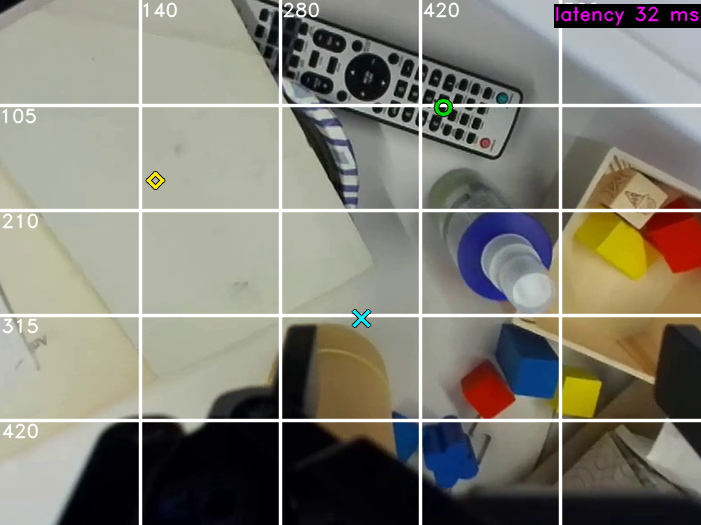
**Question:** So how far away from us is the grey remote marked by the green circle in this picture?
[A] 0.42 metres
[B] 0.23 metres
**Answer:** [A] 0.42 metres

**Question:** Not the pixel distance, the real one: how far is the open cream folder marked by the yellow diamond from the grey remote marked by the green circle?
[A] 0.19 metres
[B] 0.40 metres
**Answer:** [A] 0.19 metres

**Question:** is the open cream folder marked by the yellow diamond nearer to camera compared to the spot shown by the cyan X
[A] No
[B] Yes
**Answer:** [B] Yes

